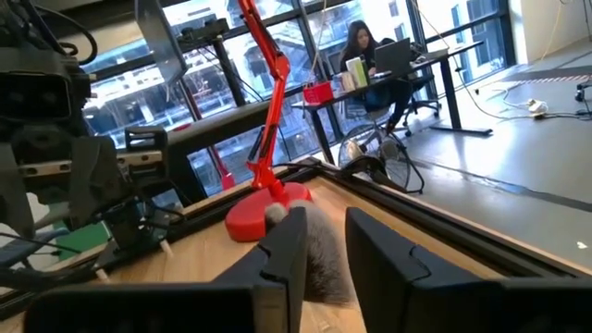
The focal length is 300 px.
* **forward end effector travel left to the brush at (327,288):** 16 mm
